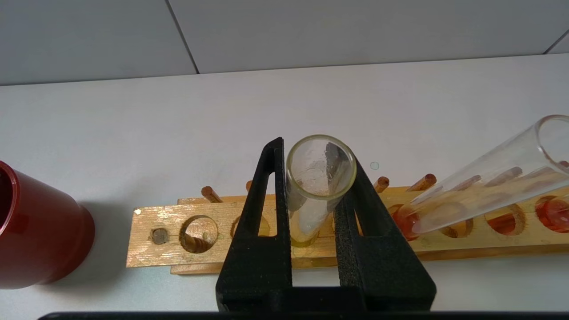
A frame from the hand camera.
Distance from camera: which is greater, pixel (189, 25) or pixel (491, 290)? Pixel (189, 25) is the farther one.
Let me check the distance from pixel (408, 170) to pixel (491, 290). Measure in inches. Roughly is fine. Somewhere around 5 in.
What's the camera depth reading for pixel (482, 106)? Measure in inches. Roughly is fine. Approximately 12 in.
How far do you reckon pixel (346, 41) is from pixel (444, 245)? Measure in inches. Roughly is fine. roughly 9 in
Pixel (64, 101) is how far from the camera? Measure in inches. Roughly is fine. Roughly 13 in.
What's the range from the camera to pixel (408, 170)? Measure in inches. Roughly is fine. Roughly 11 in.
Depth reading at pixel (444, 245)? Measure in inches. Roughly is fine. I'd estimate 6 in.
